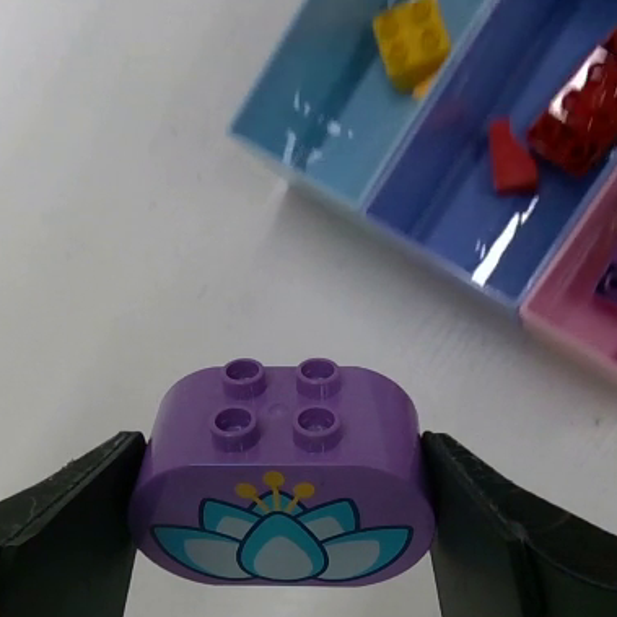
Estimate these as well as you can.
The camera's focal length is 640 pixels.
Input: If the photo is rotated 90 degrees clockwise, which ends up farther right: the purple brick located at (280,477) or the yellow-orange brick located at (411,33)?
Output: the yellow-orange brick
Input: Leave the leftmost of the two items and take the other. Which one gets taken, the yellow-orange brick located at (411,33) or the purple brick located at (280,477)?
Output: the yellow-orange brick
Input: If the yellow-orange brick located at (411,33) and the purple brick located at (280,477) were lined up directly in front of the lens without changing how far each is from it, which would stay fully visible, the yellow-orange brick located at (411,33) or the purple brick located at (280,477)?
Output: the purple brick
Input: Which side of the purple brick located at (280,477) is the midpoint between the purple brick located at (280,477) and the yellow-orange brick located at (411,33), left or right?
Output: right
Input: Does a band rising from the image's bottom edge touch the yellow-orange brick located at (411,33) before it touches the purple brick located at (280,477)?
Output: no
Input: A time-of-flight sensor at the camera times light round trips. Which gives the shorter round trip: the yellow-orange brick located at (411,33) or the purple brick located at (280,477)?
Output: the purple brick
